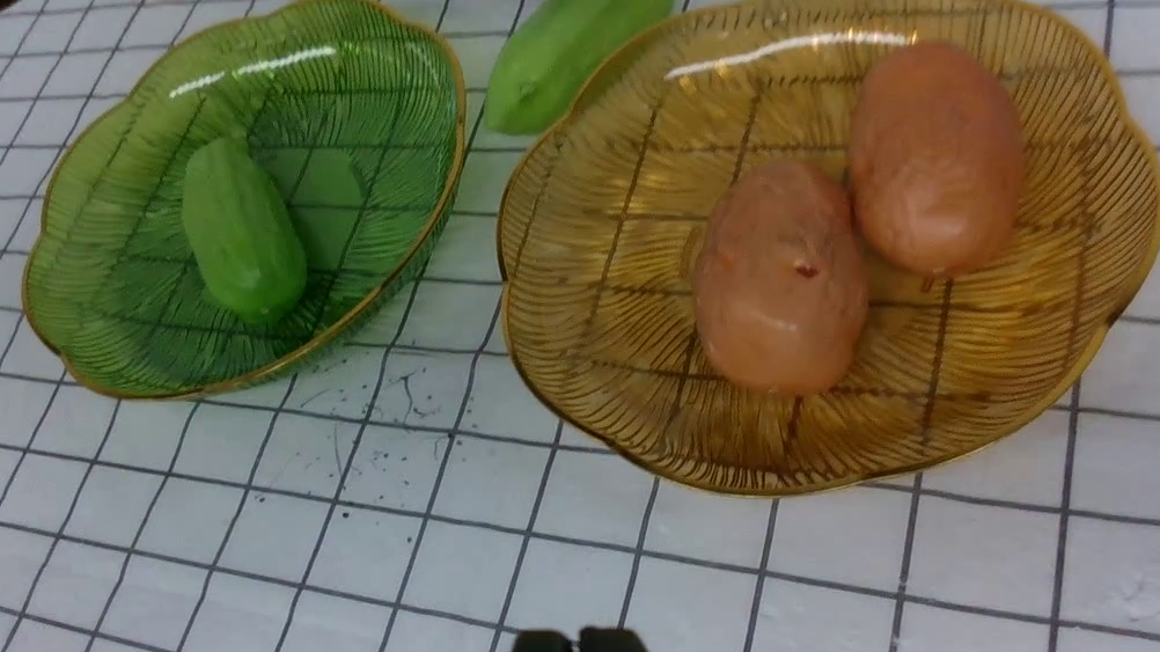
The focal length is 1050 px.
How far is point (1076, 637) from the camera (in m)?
0.34
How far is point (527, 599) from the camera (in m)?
0.41
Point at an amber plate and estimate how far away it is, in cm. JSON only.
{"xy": [588, 291], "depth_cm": 46.5}
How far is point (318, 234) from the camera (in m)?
0.54
